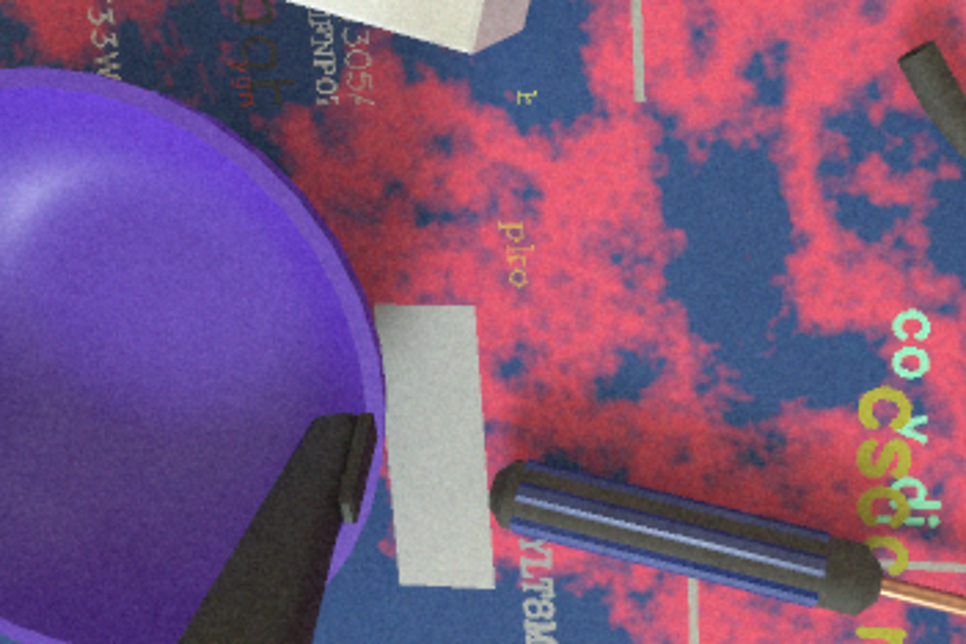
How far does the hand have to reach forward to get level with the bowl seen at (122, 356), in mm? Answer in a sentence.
Counting only the direction the gripper points, the bowl seen at (122, 356) is ahead of the jaw tips by 50 millimeters.
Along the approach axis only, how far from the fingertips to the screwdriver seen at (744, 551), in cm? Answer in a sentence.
Counting only the direction the gripper points, the screwdriver seen at (744, 551) is ahead of the jaw tips by 1.8 centimeters.
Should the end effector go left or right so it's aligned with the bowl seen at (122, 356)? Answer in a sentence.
From the hand's current position, the bowl seen at (122, 356) is to the left.
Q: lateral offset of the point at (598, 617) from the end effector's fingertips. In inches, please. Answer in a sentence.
To be in line with the point at (598, 617), the fingertips should slide 0.7 inches to the left.
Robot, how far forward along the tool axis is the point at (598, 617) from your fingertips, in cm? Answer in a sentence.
For the fingertips to be even with the point at (598, 617), the arm must advance 2.5 centimeters.
